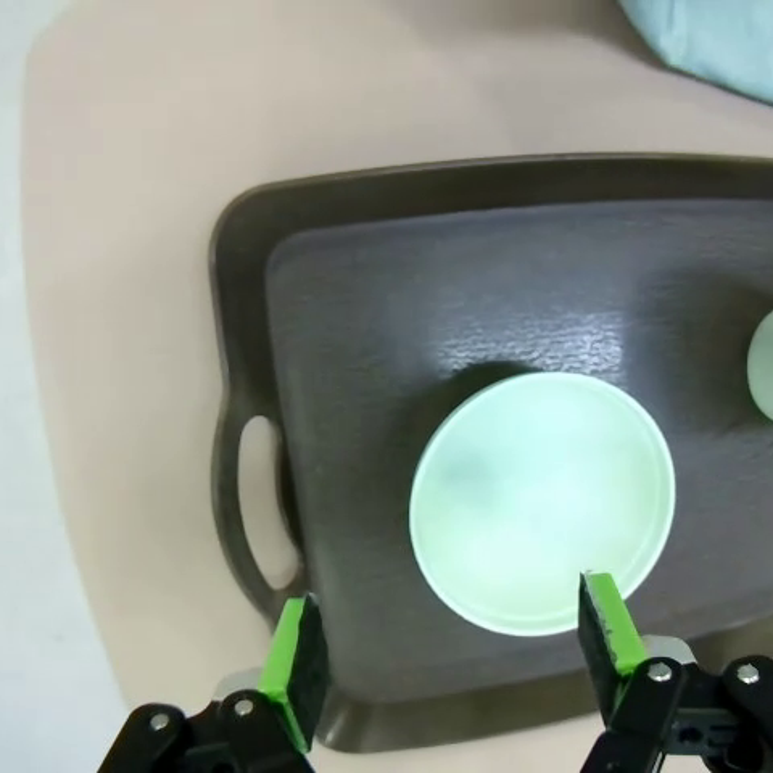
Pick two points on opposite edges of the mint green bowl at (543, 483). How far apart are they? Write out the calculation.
Physical span ≈ 12.0 cm
Edge pixels: (541, 374), (541, 635)
Apparent span = 635 - 374 = 261 px
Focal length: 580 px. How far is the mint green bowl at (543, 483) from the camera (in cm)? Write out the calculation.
Depth = focal length * physical span / apparent span = 580 * 12.0 / 261 = 26.7 cm
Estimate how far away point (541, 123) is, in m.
0.28
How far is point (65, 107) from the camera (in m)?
0.24
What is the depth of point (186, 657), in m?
0.29
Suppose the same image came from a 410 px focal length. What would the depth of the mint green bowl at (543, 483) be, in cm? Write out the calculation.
Depth = focal length * physical span / apparent span = 410 * 12.0 / 261 = 18.9 cm
